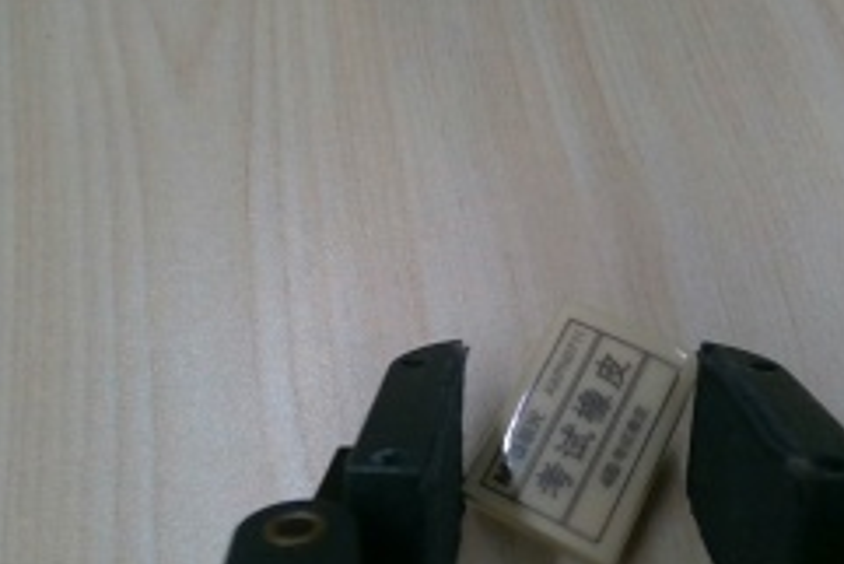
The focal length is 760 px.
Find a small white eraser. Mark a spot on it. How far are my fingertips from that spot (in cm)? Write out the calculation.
Where the fingertips would meet: pixel (563, 391), depth: about 11.2 cm
Small white eraser: pixel (562, 467), depth: about 10.2 cm
Ahead = object depth - fingertip depth = 10.2 - 11.2 = -1.0 cm
Right of the fingertips: about -0.1 cm
Down from the fingertips: about 1.0 cm
Straight-line distance = sqrt(ahead^2 + right^2 + down^2) = sqrt((-1.0)^2 + (-0.1)^2 + 1.0^2) = 1.4 cm
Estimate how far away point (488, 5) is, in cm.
14.9
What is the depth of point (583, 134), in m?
0.137
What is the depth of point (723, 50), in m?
0.143
